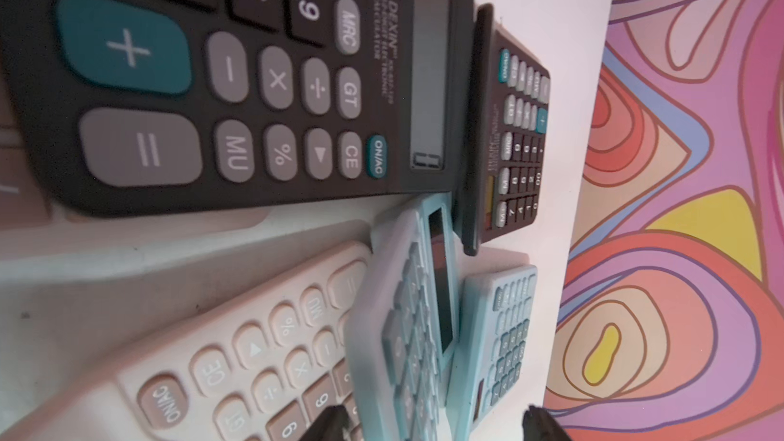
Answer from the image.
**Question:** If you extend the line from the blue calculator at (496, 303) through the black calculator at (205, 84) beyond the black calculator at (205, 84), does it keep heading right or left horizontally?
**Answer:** Left

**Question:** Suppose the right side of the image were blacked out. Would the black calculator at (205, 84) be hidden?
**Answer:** No

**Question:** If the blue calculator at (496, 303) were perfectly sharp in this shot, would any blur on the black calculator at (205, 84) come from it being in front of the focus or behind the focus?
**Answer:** In front of the focus

